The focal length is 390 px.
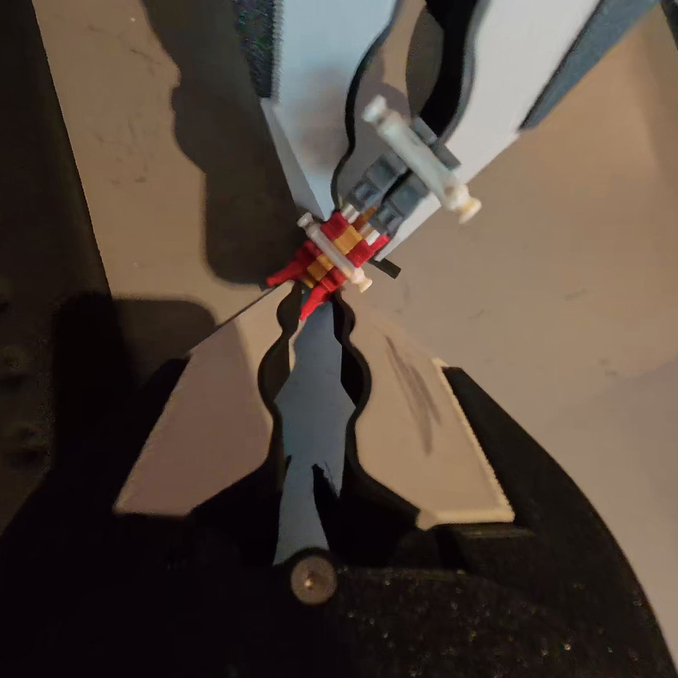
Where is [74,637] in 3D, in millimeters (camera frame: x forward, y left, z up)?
(45, 31, -35)

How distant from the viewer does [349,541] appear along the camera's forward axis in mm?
146

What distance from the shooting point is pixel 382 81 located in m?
0.176

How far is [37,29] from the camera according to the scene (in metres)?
0.138

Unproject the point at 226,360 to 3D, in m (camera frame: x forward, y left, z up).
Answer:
(0.094, 0.028, -0.005)

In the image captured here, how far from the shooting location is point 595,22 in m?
0.087

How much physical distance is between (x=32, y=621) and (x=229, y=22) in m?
0.204

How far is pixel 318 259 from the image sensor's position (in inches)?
5.24

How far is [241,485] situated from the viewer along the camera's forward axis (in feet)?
0.220

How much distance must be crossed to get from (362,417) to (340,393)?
0.071 meters

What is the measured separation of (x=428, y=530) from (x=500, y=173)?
17.3 cm

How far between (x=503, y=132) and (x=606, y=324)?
0.122m

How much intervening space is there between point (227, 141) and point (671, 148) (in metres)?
0.228

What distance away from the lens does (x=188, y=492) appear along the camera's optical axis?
6.6 cm

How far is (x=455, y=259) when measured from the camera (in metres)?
0.173

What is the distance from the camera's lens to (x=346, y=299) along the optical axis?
123mm

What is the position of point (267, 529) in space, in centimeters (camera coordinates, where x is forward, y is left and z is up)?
(13.8, 2.6, -6.6)

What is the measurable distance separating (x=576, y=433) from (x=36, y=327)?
206 mm
